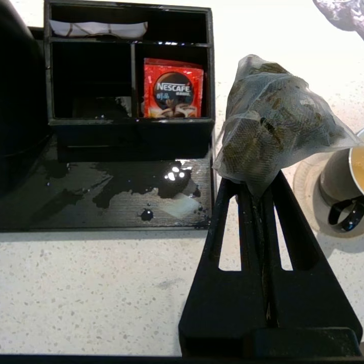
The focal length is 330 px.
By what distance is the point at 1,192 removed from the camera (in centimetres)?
37.4

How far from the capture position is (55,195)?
1.234ft

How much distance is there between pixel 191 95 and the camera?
1.213 ft

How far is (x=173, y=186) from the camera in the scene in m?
0.39

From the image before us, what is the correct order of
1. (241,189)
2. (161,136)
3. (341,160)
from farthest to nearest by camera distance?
(161,136)
(341,160)
(241,189)

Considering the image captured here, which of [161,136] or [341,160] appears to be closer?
[341,160]

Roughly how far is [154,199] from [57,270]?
0.12 metres

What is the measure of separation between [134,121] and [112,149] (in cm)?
6.8

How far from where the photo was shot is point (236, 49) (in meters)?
0.44

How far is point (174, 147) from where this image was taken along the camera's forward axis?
1.285ft

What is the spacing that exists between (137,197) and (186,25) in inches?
7.64

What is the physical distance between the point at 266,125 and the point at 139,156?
0.29 m

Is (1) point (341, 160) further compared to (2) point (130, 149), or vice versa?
(2) point (130, 149)

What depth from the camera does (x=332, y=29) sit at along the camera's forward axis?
1.519 ft

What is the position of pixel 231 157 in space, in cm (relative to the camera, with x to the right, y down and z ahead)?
(1.8, -0.9, 11.7)

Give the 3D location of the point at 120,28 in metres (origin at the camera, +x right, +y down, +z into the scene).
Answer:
(-0.059, -0.149, 0.330)

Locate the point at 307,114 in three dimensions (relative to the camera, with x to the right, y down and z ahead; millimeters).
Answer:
(41, -22, 105)

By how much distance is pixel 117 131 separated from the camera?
35.3 centimetres

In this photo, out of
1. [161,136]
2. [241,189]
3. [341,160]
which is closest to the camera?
[241,189]

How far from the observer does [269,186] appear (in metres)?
0.12

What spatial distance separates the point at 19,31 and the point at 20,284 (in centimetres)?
24.0

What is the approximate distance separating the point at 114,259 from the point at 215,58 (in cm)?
28.2

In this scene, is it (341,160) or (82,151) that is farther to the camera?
(82,151)
